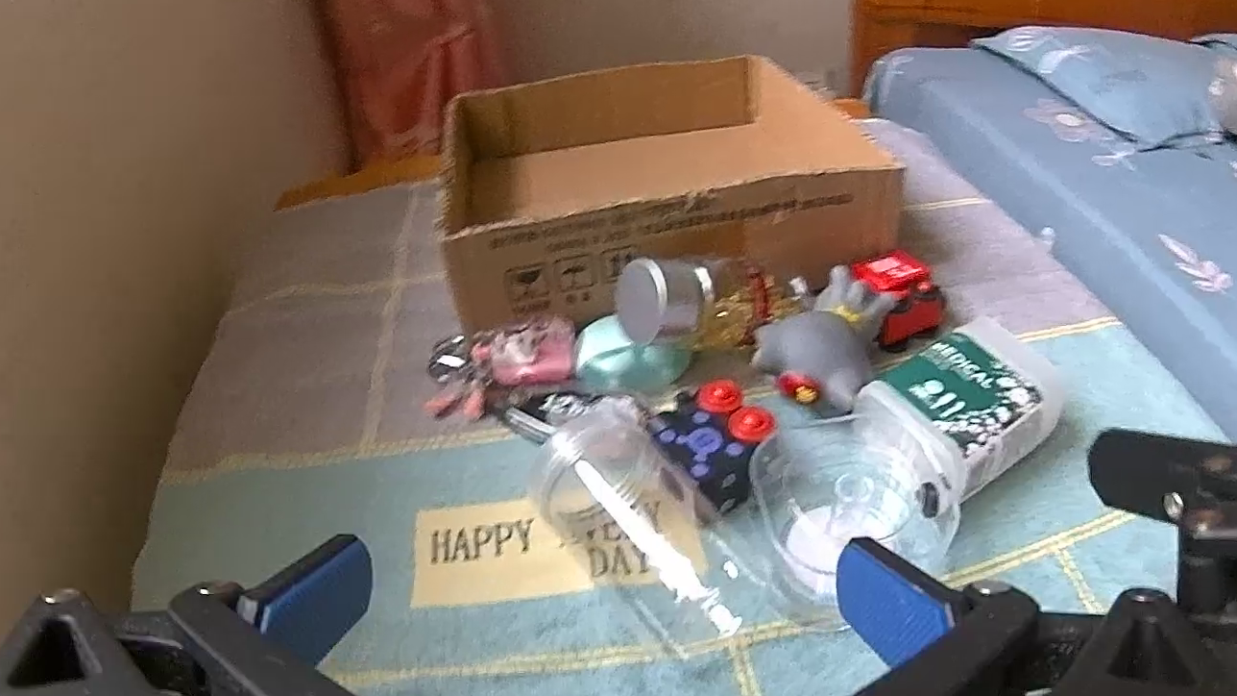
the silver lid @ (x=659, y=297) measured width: 4 centimeters
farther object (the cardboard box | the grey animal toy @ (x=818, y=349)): the cardboard box
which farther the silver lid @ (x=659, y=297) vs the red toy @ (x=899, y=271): the red toy
